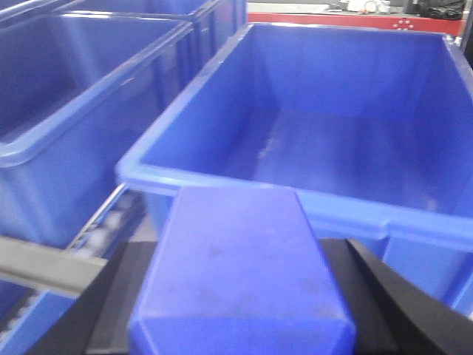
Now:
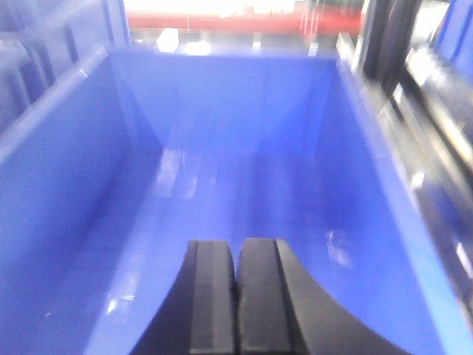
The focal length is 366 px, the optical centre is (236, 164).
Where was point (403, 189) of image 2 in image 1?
out of view
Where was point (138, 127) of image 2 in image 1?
[263, 88]
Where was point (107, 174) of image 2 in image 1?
[241, 119]
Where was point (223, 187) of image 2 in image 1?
[330, 138]
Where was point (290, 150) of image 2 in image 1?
[389, 115]
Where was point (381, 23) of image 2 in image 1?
out of view
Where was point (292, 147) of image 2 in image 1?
[391, 113]
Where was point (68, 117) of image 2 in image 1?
[230, 68]
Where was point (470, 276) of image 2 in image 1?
out of view
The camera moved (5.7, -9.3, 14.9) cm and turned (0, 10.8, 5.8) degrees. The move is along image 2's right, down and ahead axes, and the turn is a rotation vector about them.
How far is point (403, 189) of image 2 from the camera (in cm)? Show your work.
Same point in image 1: out of view, so can't triangulate
Depth ≈ 29.2 cm
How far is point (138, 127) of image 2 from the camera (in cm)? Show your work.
Same point in image 1: (263, 88)
Lens distortion: small
Corrected for the turn = (263, 88) rotated by (0, -10.8, -5.8) degrees = (186, 89)
Parallax in x = 186 - 138 = 48 px
Pixels from centre = 186 - 236 = -50 px
Depth = (focal length · move right - pixels from centre · move ahead) / parallax = (366 · 5.7 - (-50) · 14.9) / 48 = (2086.2 - (-745)) / 48 = 2831.2 / 48 = 59.0 cm
